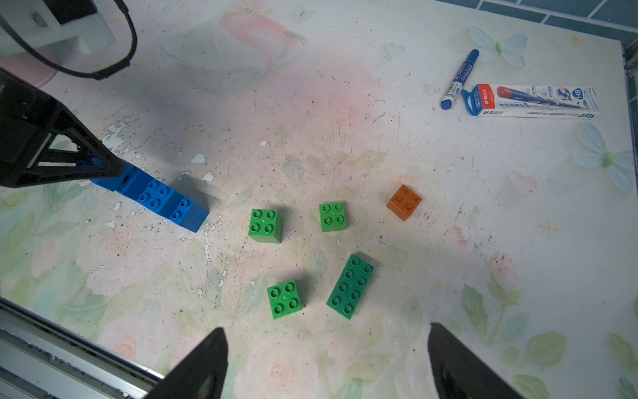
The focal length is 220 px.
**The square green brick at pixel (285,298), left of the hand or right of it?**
My answer: left.

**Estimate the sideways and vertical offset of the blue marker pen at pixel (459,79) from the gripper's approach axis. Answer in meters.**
The in-plane displacement from the gripper axis to the blue marker pen at pixel (459,79) amounts to 0.21 m right and 0.10 m up.

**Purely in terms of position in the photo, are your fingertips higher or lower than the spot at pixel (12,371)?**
In the photo, the fingertips appear higher than the spot at pixel (12,371).

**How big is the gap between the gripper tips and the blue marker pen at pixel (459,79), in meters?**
Distance is 0.41 m.

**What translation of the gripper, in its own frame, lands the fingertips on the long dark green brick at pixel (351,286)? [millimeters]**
You'd move 32 mm right, 109 mm down and 134 mm forward.

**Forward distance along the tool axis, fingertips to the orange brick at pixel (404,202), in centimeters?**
It's 20 cm.

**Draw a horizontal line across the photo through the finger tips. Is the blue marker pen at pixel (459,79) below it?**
No.

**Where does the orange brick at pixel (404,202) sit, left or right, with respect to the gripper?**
My answer: right.

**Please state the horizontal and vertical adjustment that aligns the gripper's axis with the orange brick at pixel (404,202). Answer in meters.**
To line the gripper up with the orange brick at pixel (404,202) in its own frame, it should move 0.11 m right and 0.04 m down.

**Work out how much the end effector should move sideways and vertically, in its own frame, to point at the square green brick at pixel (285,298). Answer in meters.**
Aligning the claw with the square green brick at pixel (285,298) in the end effector's frame takes 0.04 m left and 0.10 m down.

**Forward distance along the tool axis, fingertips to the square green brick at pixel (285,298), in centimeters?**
I'd say 11 cm.

